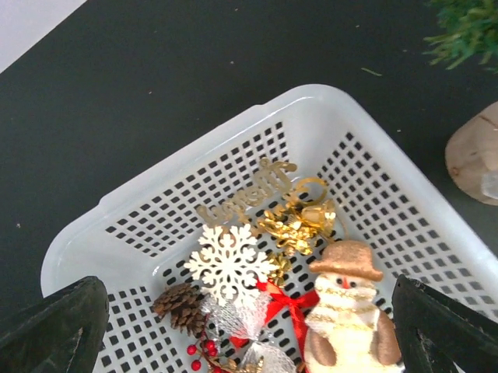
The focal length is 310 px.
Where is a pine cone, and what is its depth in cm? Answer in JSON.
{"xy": [180, 299], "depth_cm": 26.2}
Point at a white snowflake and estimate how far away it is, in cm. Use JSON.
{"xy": [229, 266], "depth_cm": 28.0}
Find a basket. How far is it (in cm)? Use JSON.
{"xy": [135, 240], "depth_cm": 25.9}
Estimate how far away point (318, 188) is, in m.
0.308
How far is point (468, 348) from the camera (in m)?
0.062
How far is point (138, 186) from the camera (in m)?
0.223
